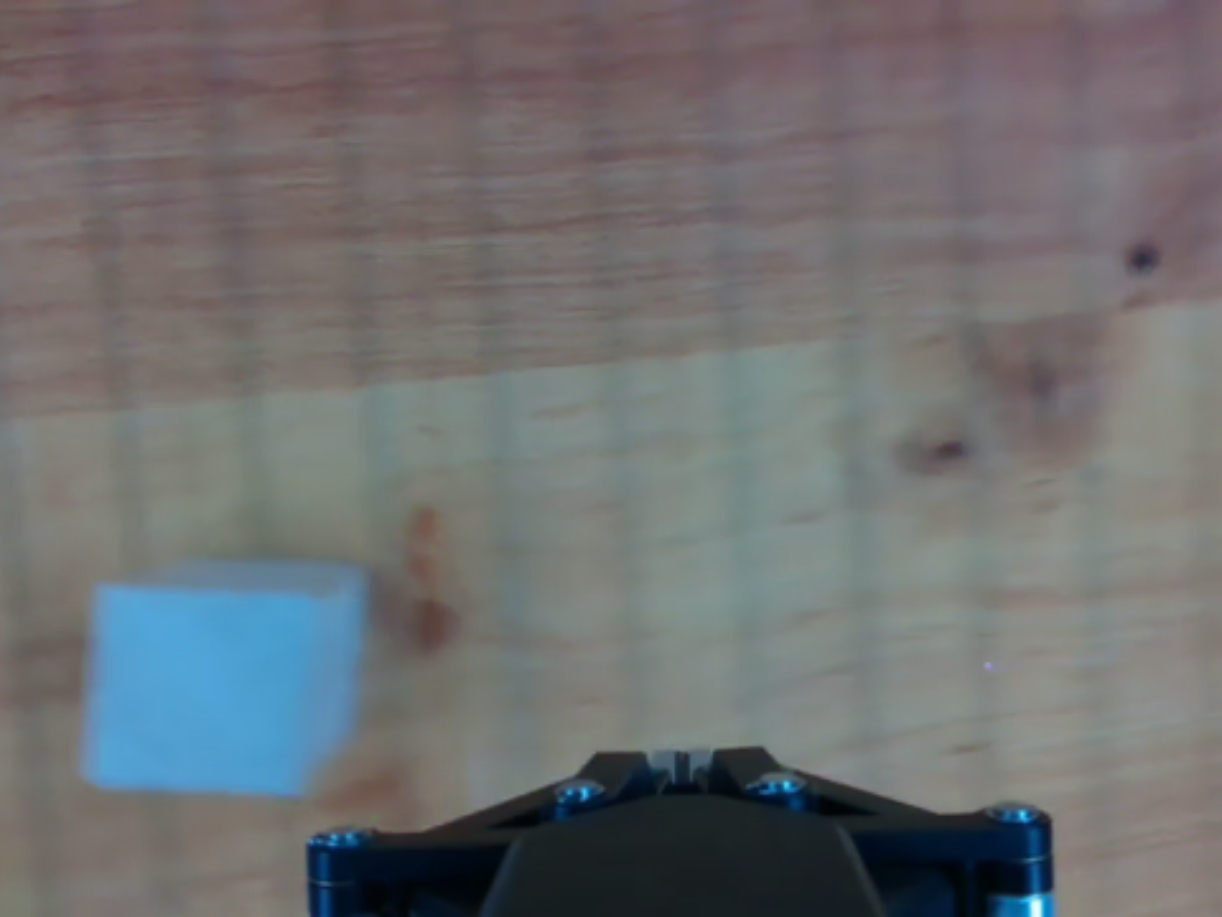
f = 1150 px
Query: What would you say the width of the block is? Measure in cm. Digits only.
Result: 8.1
